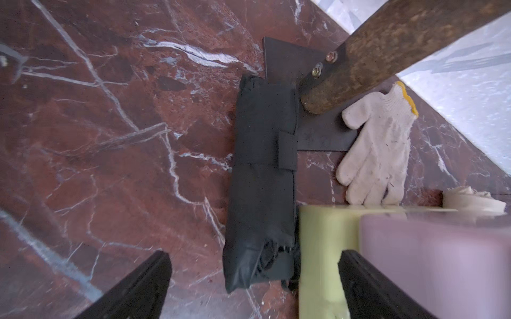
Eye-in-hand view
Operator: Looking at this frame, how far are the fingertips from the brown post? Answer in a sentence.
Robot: The gap from the gripper tips to the brown post is around 17.5 centimetres.
